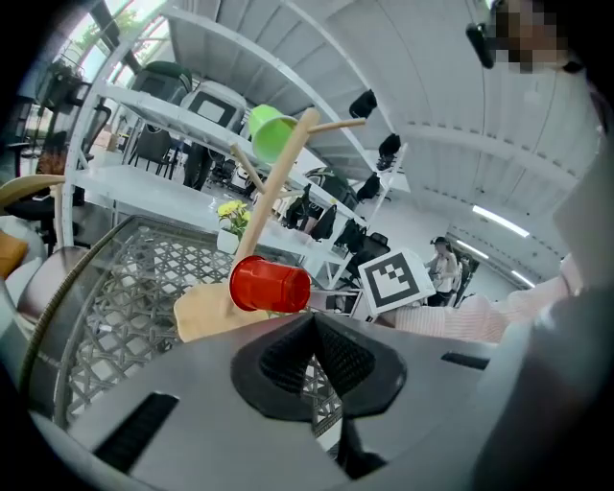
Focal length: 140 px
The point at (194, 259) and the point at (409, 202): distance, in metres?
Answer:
About 5.225 metres, straight-line.
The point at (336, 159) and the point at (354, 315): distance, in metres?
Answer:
About 1.446 metres, straight-line.
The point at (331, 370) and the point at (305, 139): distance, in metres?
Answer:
About 0.230 metres, straight-line.
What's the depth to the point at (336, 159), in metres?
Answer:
Approximately 1.279 metres.
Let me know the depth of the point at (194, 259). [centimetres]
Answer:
31.5 centimetres or so.
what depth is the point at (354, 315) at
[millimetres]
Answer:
Approximately 166 millimetres.
